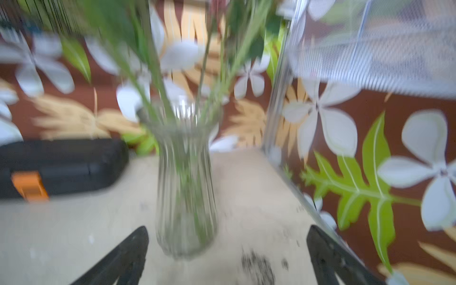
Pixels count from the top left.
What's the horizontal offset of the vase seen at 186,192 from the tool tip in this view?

5.5 centimeters left

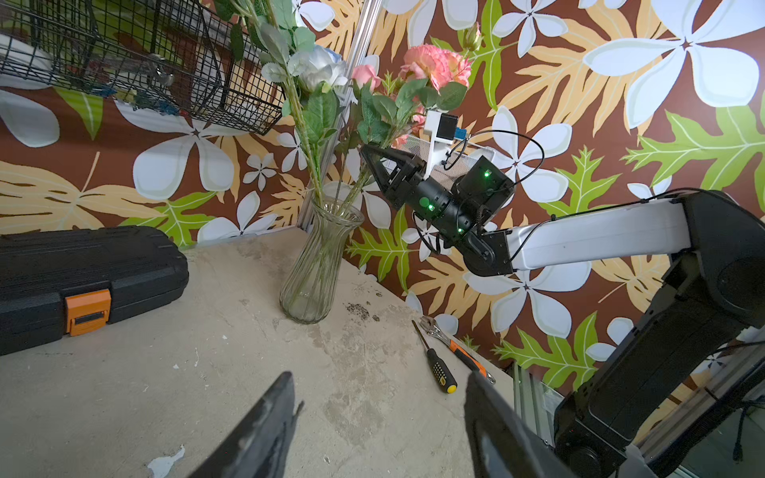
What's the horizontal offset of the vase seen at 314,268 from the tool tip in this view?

12.2 centimeters left

